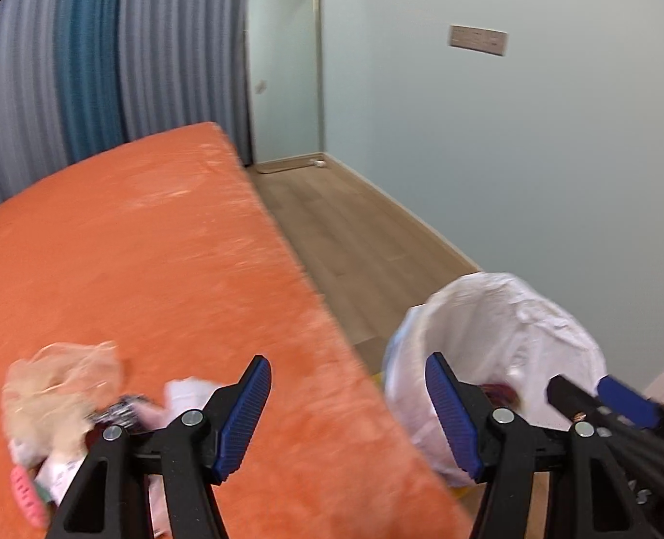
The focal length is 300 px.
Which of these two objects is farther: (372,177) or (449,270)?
(372,177)

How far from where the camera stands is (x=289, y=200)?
159.8 centimetres

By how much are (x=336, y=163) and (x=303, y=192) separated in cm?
38.4

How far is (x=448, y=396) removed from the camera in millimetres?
88

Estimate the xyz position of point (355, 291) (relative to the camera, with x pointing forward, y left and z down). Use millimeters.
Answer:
(1079, -85, 80)

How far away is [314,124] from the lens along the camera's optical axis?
1.934 metres

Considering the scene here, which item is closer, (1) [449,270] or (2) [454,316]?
(2) [454,316]

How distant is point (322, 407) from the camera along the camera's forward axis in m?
0.258

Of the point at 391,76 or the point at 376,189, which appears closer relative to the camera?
the point at 391,76

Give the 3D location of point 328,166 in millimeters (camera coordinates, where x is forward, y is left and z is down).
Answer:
(1976, 29, -711)

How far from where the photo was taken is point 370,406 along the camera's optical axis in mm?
264

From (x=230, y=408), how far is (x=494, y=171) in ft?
3.538

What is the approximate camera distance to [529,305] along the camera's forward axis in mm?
327

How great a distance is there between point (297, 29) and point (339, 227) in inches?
55.80

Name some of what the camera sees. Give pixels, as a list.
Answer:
- standing mirror (288, 71)
- crumpled clear bag (56, 391)

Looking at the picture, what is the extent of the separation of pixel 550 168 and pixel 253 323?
91.0 cm

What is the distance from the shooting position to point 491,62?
71.2cm

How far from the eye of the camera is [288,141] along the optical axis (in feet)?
6.318
